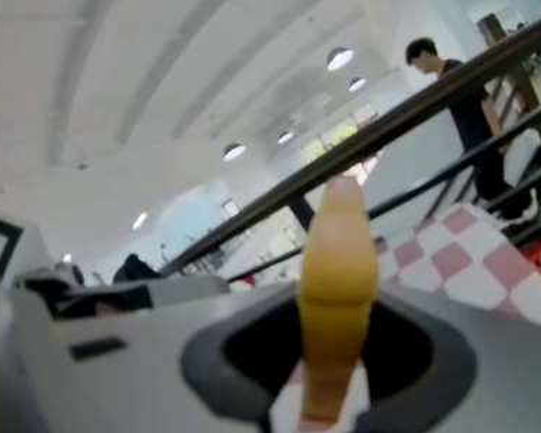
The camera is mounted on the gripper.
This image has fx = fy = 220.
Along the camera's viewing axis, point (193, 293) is 14.6 cm out.
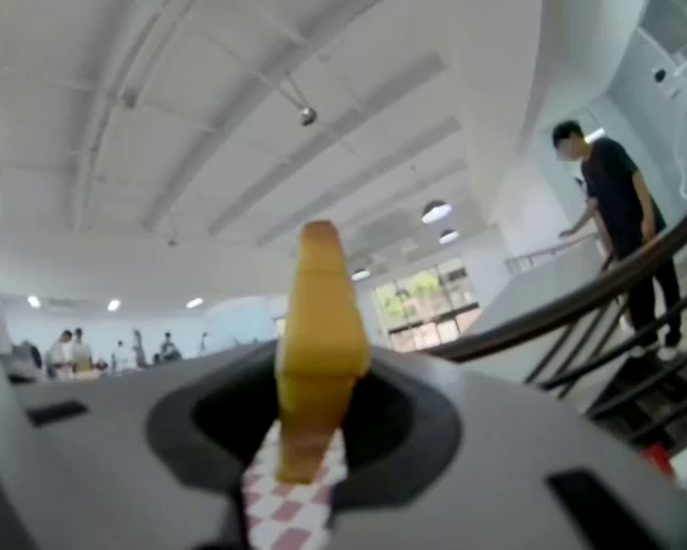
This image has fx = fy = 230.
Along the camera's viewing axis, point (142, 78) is 107.1 cm out.
